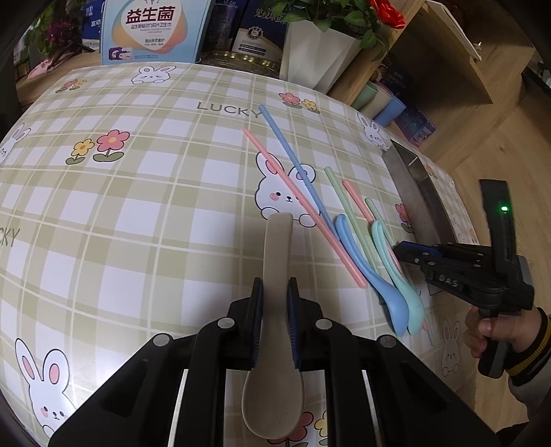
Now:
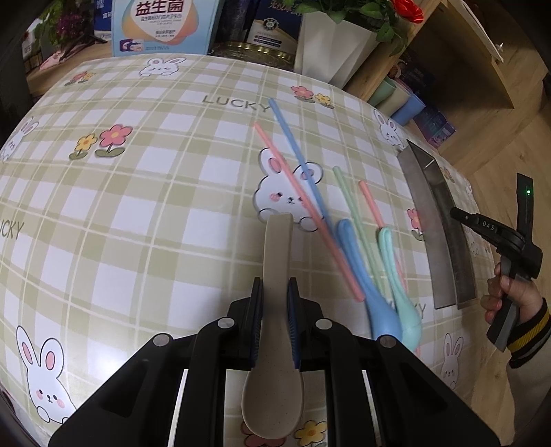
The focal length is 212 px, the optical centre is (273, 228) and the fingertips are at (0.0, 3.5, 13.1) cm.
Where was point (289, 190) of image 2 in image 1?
[286, 189]
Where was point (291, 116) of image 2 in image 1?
[281, 121]
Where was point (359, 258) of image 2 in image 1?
[357, 249]
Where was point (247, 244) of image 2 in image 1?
[252, 241]
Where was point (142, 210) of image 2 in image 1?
[146, 211]
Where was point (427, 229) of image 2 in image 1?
[415, 221]
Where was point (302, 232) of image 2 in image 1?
[302, 228]
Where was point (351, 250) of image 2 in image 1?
[349, 242]
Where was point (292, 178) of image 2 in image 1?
[288, 178]
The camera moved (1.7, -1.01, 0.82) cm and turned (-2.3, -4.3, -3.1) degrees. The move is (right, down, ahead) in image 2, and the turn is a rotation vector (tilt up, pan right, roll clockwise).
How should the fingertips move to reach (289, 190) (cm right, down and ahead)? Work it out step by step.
Match in image 1: (286, 189)
Lens distortion: small
With the camera's turn undone = (286, 189) rotated by (2.3, 4.3, 3.1) degrees = (305, 181)
Shift in x = 305 - 289 = 16 px
Pixels from centre = 305 - 273 = 32 px
Depth = (focal length × move right - pixels from centre × move ahead) / shift = (212 × 1.7 - 32 × 0.82) / 16 = (360.4 - 26.24) / 16 = 334.16 / 16 = 20.9 cm
Right of the camera ≈ 1.5 cm
Down from the camera ≈ -3.9 cm
From the fingertips = (right, down, depth) - fingertips = (1.5, -3.9, 20.9) - (0.0, 3.5, 13.1) = (1.5, -7.4, 7.8) cm
Between the fingers? no
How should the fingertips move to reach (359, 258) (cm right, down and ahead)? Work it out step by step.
Match in image 1: (357, 249)
Lens distortion: too large to triangulate
Depth by eye ≈ 19.1 cm
Right of the camera ≈ 8.2 cm
Down from the camera ≈ 2.8 cm
From the fingertips = (right, down, depth) - fingertips = (8.2, 2.8, 19.1) - (0.0, 3.5, 13.1) = (8.2, -0.7, 6.0) cm
Between the fingers? no
